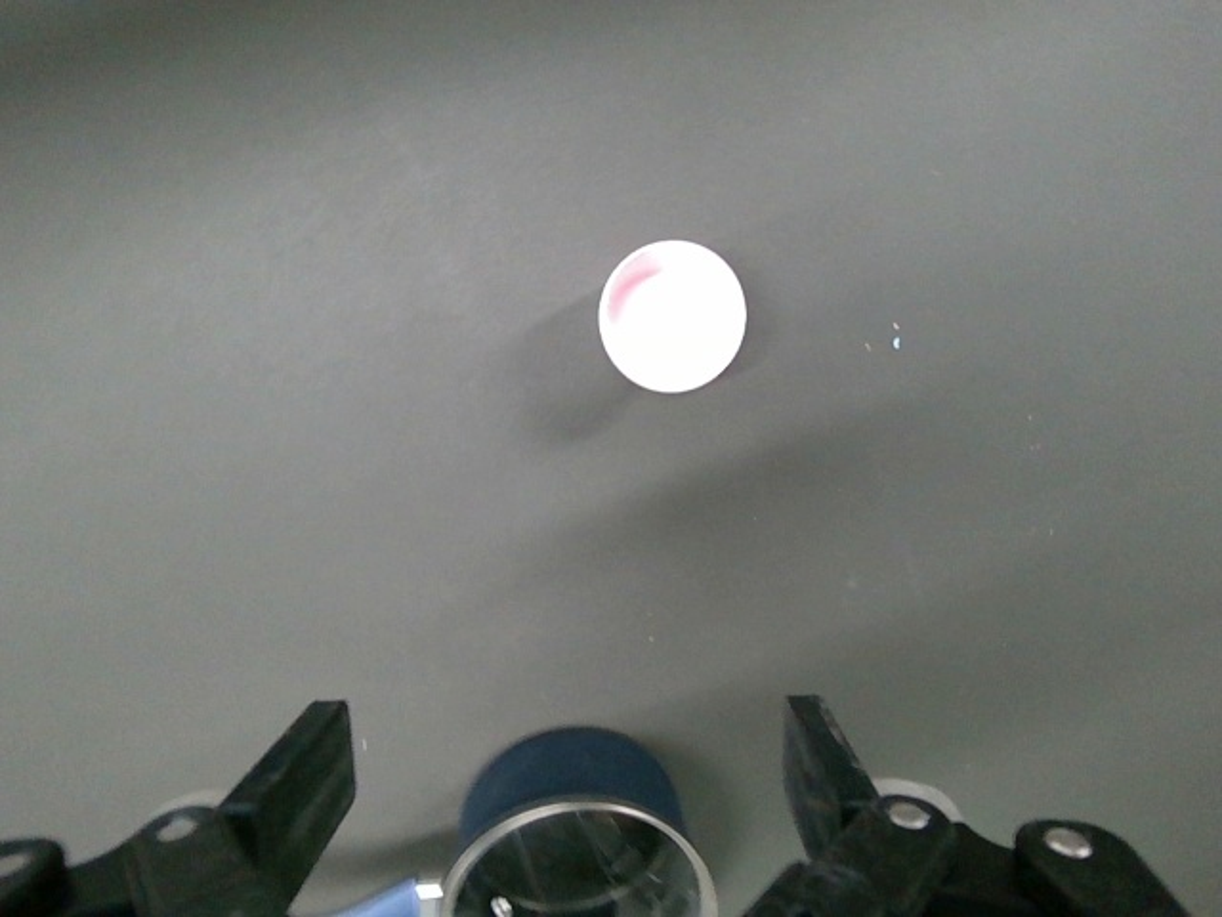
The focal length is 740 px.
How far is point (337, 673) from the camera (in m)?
0.49
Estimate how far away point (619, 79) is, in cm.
42.0
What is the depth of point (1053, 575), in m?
0.52
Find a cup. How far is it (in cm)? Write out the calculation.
Pixel: (669, 316)
Endpoints: (673, 241), (673, 394)
Size in the image = 394 - 241 = 153 px
True size ≈ 7.7 cm
Depth = focal length × true size / size in the image = 740 × 7.7 / 153 = 37.2 cm
